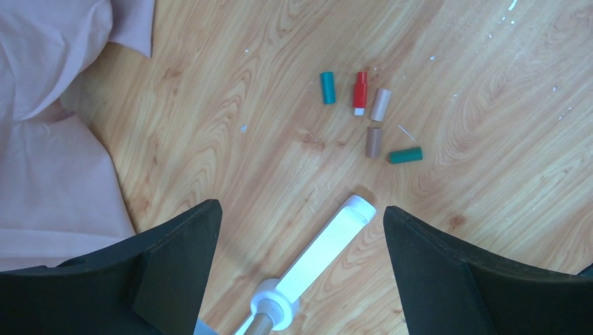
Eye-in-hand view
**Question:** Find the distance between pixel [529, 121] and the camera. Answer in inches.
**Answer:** 10.4 in

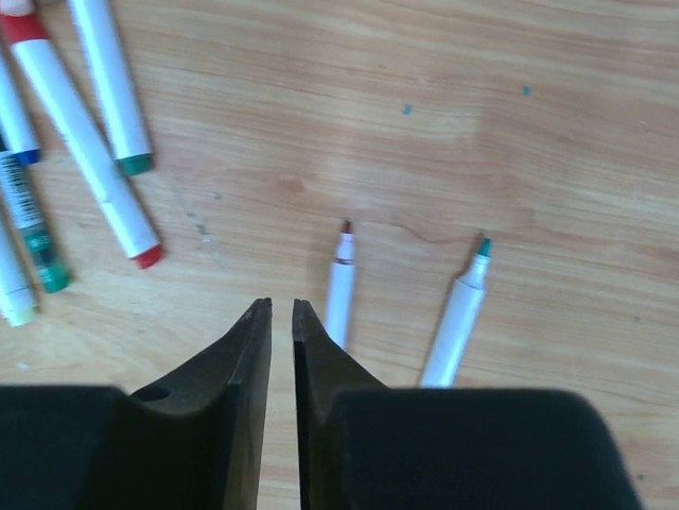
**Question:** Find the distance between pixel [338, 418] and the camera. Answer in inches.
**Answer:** 1.4 in

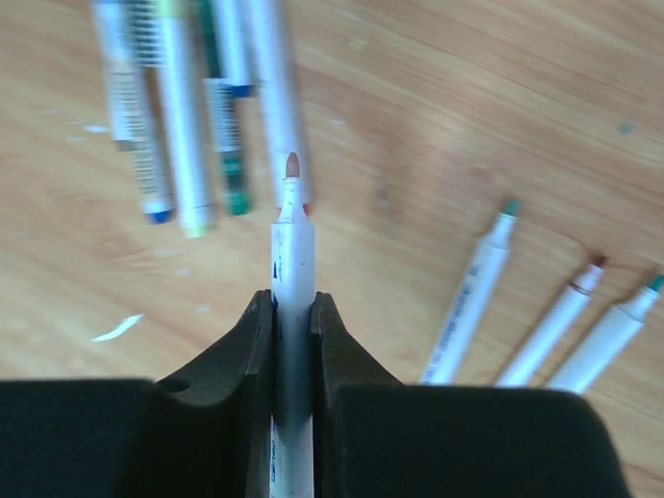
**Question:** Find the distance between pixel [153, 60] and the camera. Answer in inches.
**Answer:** 7.3 in

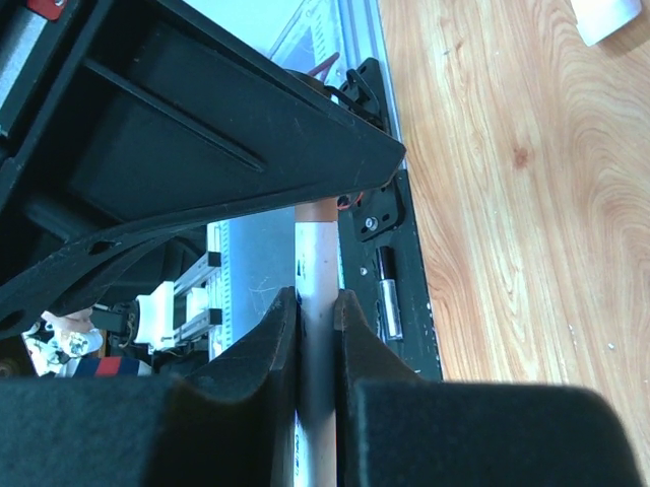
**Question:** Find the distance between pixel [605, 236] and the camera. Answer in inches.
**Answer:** 10.4 in

